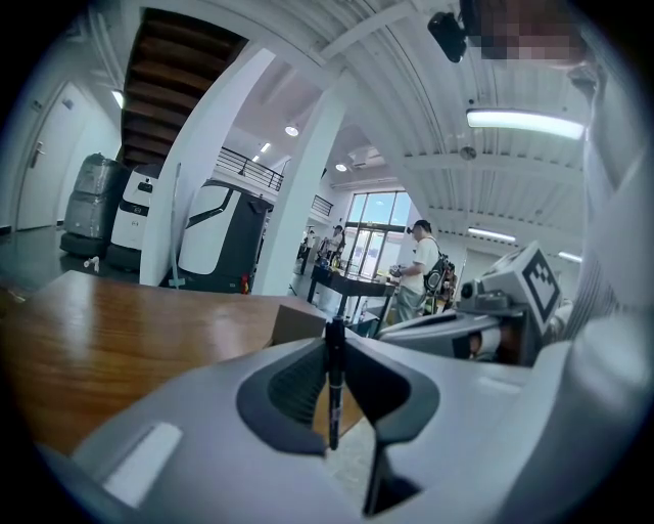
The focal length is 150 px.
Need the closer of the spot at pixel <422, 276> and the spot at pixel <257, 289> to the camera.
spot at pixel <257, 289>
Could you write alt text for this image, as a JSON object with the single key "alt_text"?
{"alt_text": "Wide-angle view over a gripper holding a slim dark object, with a brown wooden surface, white pillars, large machines and people in a bright indoor hall."}
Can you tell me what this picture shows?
A fisheye view from a gripper holding a dark pen-like object beside a wooden surface, in a bright white hall with large machines and a few people in the background.
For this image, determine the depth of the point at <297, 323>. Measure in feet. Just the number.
0.8
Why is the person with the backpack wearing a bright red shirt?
The shirt is white, not red.
